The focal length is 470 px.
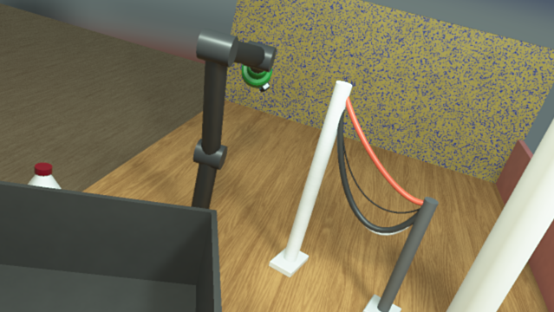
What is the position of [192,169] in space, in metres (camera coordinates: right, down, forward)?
(-0.241, 0.038, 1.327)

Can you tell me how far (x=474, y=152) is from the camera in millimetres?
1785

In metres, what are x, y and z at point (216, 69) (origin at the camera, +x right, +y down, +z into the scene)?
(-0.107, -0.150, 0.830)

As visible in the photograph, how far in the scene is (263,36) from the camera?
1826mm

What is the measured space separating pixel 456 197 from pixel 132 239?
1146 mm

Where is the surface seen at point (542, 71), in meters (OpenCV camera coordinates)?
(0.876, -0.279, 1.643)

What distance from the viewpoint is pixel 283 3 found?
1767 millimetres

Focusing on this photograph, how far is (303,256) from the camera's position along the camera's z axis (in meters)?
1.048

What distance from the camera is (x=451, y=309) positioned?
20.27 inches

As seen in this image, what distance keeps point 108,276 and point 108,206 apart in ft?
0.497

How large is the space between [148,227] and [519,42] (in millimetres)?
1395

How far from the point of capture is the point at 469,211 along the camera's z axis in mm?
1516

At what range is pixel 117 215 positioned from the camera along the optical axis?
804mm

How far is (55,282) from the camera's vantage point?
80.8 centimetres

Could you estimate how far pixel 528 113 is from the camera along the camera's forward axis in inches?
66.82
